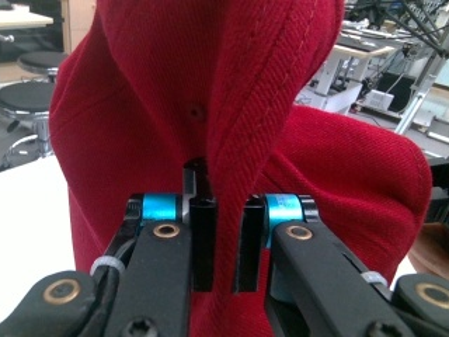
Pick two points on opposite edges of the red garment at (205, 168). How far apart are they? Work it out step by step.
Physical span ~ 14.5 cm
Edges: (62, 168), (428, 168)
Span in the image = 428 - 62 = 366 px
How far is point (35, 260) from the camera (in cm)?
31.9
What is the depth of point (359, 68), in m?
2.201
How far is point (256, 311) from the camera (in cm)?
9.7
